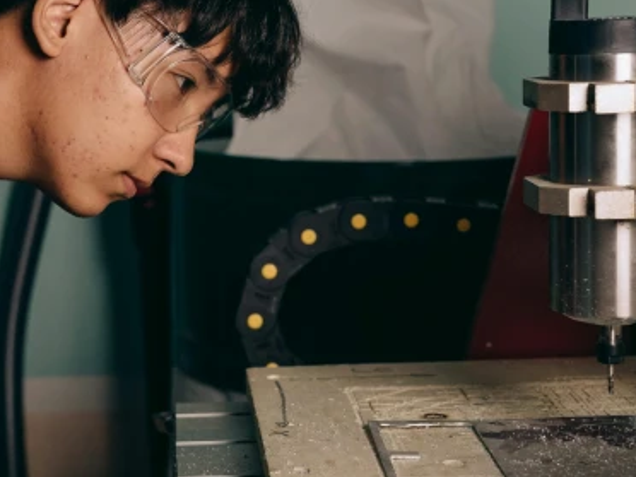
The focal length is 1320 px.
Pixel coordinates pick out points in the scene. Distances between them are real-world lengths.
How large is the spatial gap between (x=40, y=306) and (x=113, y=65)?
2.85ft

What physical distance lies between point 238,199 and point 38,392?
649 millimetres

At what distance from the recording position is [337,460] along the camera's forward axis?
105 cm

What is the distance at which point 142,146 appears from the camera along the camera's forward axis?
1255mm

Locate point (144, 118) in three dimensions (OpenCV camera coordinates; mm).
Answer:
(-165, -114, 1244)

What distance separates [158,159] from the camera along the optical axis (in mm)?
1290

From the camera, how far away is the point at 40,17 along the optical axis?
1.19 metres

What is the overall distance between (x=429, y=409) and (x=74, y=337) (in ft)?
3.14

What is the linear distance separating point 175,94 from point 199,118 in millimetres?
51

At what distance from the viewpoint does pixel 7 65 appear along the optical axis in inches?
48.2

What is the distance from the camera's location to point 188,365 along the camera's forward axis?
1634 millimetres

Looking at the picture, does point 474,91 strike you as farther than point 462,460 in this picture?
Yes

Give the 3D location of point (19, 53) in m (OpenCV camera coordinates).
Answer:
(-0.28, -0.17, 1.22)

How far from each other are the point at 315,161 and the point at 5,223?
671 mm

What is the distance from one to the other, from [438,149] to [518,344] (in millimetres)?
304

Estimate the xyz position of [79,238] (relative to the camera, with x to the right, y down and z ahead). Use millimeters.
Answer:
(-366, 0, 2000)

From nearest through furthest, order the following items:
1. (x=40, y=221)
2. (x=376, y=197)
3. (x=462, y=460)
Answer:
(x=462, y=460) → (x=376, y=197) → (x=40, y=221)

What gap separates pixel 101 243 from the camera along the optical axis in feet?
6.58

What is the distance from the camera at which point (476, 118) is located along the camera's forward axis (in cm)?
164

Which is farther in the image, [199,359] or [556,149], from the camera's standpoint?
[199,359]

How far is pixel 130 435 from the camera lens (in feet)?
6.75

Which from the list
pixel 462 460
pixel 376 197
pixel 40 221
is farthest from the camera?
pixel 40 221
